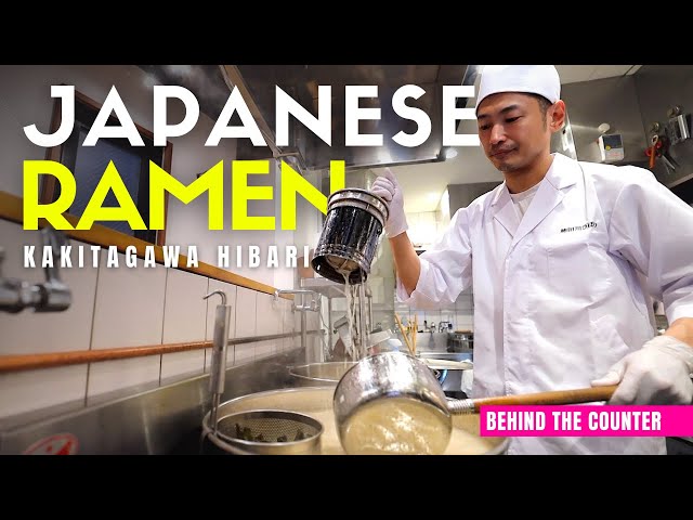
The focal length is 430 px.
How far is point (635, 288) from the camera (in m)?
0.86
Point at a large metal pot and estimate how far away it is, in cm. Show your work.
Position in the image: (326, 417)
Opposite edges: (207, 415), (506, 441)
Span in pixels = √((506 − 207)² + (441 − 415)²) = 300 px
Physical span ≈ 52.8 cm
Depth = focal length × physical span / span in pixels = 430 × 52.8 / 300 = 75.7 cm
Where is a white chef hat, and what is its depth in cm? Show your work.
Position in the image: (520, 80)
Opposite edges: (481, 81), (560, 80)
Span in pixels = √((560 − 481)² + (81 − 80)²) = 79 px
Physical span ≈ 16.3 cm
Depth = focal length × physical span / span in pixels = 430 × 16.3 / 79 = 88.7 cm
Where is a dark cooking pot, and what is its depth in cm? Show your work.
Position in the image: (350, 235)
Opposite edges: (335, 281), (365, 190)
Span in pixels = √((365 − 335)² + (281 − 190)²) = 96 px
Physical span ≈ 16.3 cm
Depth = focal length × physical span / span in pixels = 430 × 16.3 / 96 = 73.0 cm
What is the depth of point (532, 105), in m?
0.87
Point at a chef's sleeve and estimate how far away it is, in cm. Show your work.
Position in the image: (443, 268)
Opposite edges: (420, 308), (467, 210)
Span in pixels = √((467 − 420)² + (308 − 210)²) = 109 px
Physical span ≈ 27.7 cm
Depth = focal length × physical span / span in pixels = 430 × 27.7 / 109 = 109.3 cm
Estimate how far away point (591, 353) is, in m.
0.81
